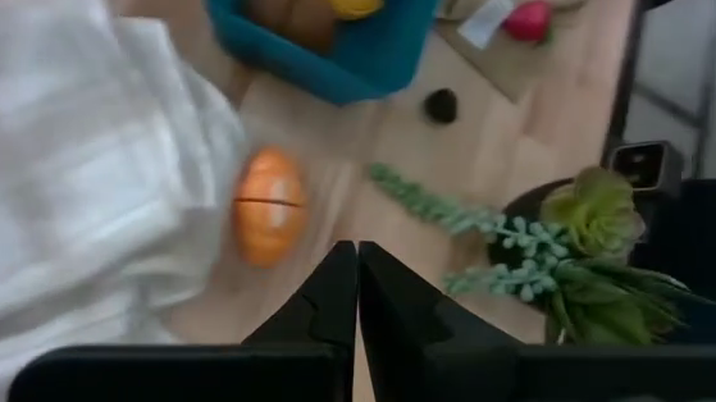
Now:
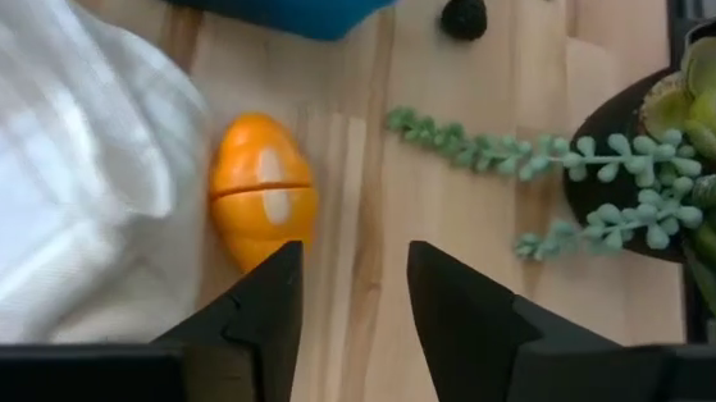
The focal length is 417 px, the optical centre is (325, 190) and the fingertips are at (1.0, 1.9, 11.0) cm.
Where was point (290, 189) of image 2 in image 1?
[288, 207]
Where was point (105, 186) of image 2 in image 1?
[179, 182]
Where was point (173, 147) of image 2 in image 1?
[220, 164]
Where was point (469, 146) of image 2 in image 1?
[422, 201]
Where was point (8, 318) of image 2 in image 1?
[107, 246]
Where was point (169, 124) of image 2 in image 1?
[220, 148]
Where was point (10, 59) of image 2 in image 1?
[136, 91]
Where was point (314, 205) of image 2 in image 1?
[303, 220]
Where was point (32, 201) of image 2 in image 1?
[130, 180]
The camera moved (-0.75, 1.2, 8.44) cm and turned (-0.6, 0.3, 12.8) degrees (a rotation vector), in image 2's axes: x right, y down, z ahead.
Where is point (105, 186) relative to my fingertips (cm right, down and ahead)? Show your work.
Match in image 1: (179, 182)
Lens distortion: small
With the camera's turn undone = (179, 182) rotated by (0.6, -0.3, -12.8) degrees = (178, 210)
Disparity in x = 178 - 105 = 73 px
Pixels from centre = 178 - 325 = -147 px
Depth = (focal length * move right - pixels from centre * move ahead) / disparity = (417 * (-0.75) - (-147) * 8.44) / 73 = (-312.75 - (-1240.68)) / 73 = 927.93 / 73 = 12.7 cm
Right of the camera = (x - centre x) * depth / focal length = (105 - 325) * 12.7 / 417 = -6.7 cm
Down from the camera = (y - centre y) * depth / focal length = (186 - 190) * 12.7 / 417 = -0.1 cm
Offset = (right, down, depth) - fingertips = (-6.7, -0.1, 12.7) - (1.0, 1.9, 11.0) = (-7.7, -2.0, 1.7) cm
If I closed now, would that point be between the fingertips? no
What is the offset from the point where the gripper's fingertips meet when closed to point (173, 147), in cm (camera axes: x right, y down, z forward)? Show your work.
Match in image 1: (220, 164)
Lens distortion: small
With the camera's turn undone = (220, 164) rotated by (0.6, -0.3, -12.8) degrees = (214, 184)
Disparity in x = 214 - 173 = 41 px
Pixels from centre = 214 - 325 = -111 px
Depth = (focal length * move right - pixels from centre * move ahead) / disparity = (417 * (-0.75) - (-111) * 8.44) / 41 = (-312.75 - (-936.84)) / 41 = 624.09 / 41 = 15.2 cm
Right of the camera = (x - centre x) * depth / focal length = (173 - 325) * 15.2 / 417 = -5.5 cm
Down from the camera = (y - centre y) * depth / focal length = (147 - 190) * 15.2 / 417 = -1.6 cm
Offset = (right, down, depth) - fingertips = (-5.5, -1.6, 15.2) - (1.0, 1.9, 11.0) = (-6.5, -3.5, 4.2) cm
If I closed now, would that point be between the fingertips? no
